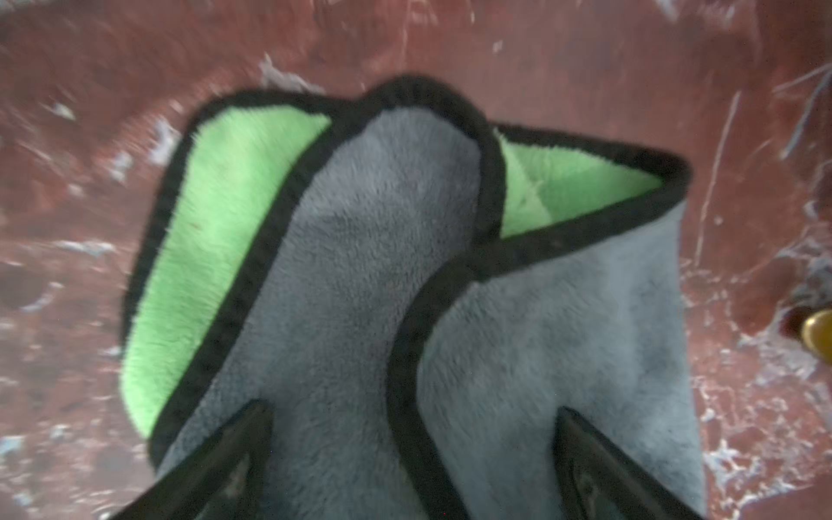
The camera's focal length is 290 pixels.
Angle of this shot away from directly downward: 4°
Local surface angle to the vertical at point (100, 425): 90°
